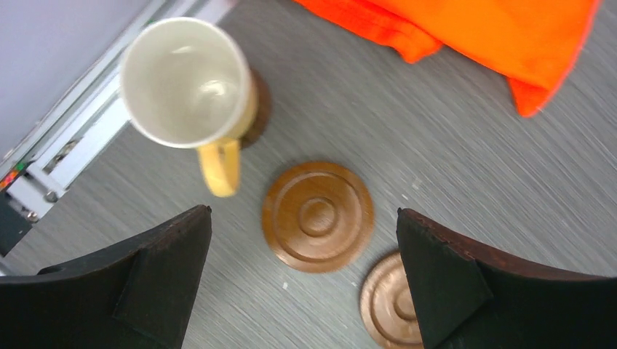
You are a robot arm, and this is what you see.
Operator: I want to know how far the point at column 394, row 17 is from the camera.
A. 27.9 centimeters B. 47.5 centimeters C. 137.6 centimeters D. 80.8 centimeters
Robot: A.
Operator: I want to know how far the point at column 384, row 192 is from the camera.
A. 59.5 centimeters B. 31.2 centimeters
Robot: B.
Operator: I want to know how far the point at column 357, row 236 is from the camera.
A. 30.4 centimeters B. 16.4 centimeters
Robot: A.
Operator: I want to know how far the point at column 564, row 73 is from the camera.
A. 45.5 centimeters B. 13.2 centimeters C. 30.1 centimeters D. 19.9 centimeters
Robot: C.
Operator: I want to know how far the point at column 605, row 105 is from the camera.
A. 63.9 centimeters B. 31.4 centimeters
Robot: B.
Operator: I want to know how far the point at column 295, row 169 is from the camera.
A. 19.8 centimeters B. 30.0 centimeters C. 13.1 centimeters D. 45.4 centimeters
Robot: B.
